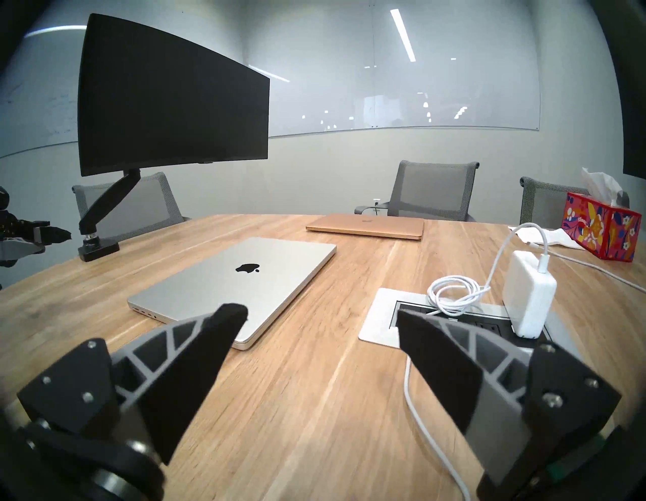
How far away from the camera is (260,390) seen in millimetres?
204

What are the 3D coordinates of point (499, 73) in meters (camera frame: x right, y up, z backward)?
(1.472, 1.412, -1.651)

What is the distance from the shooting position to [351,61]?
6.935ft

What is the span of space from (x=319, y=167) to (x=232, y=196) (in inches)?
39.47

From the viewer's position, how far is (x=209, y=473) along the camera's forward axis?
0.438 feet

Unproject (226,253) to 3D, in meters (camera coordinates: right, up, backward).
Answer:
(-0.187, -0.015, -0.488)

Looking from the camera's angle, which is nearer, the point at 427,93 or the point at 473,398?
the point at 473,398

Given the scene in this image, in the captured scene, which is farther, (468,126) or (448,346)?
(468,126)

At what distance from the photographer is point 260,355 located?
0.246 m

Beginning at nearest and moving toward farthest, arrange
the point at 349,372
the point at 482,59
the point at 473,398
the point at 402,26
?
1. the point at 473,398
2. the point at 349,372
3. the point at 482,59
4. the point at 402,26

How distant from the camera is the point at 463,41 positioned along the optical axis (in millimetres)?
1684

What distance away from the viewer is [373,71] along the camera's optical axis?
2.070 meters

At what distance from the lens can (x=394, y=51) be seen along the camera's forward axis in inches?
76.45

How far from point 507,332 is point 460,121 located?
7.381ft

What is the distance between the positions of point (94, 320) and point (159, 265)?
0.203 m

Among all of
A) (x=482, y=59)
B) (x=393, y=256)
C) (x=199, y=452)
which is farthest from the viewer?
(x=482, y=59)

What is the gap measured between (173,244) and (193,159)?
0.931ft

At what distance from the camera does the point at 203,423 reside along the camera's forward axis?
17.1 cm

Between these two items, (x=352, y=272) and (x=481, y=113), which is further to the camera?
(x=481, y=113)

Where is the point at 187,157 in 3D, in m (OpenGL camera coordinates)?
(-0.397, 0.267, -0.704)

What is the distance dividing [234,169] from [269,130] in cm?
57.9

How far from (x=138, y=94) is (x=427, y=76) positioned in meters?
2.238

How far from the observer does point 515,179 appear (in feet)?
6.107
